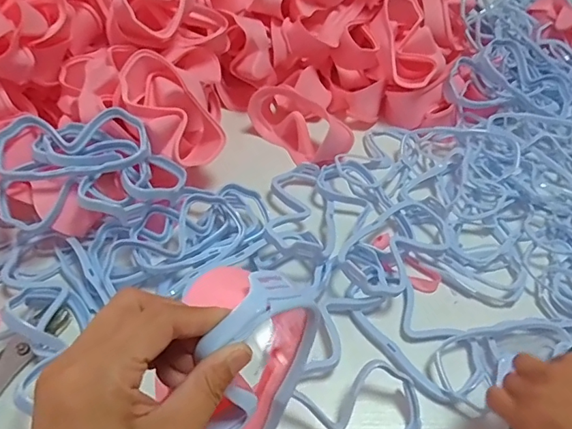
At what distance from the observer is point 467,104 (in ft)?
2.15

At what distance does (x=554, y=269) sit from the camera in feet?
1.77

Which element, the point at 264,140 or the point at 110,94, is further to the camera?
the point at 264,140

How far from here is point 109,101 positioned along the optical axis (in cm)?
54.9

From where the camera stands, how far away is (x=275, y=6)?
643 mm

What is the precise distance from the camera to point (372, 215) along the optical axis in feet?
1.89

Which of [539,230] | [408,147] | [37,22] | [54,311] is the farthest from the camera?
[408,147]

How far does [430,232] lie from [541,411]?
28.4cm

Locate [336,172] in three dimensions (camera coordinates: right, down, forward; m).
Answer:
(0.065, -0.055, 0.608)

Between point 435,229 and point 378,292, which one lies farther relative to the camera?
point 435,229

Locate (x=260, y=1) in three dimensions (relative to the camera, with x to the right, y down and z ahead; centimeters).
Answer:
(-3.5, -29.3, 64.2)

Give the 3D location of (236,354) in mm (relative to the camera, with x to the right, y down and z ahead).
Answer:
(-23, 67, 228)

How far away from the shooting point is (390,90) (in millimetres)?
666

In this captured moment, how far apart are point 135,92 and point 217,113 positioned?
0.13 meters

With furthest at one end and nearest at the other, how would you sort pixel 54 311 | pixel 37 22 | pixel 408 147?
pixel 408 147, pixel 37 22, pixel 54 311

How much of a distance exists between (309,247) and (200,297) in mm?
231

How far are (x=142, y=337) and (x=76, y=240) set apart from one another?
35.2 cm

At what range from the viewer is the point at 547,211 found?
58.3 centimetres

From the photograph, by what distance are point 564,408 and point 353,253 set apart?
254mm

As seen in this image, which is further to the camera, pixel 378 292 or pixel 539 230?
pixel 539 230

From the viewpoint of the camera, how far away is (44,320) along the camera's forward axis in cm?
46.7

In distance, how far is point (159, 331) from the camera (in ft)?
0.69

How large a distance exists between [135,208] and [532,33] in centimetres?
69.4
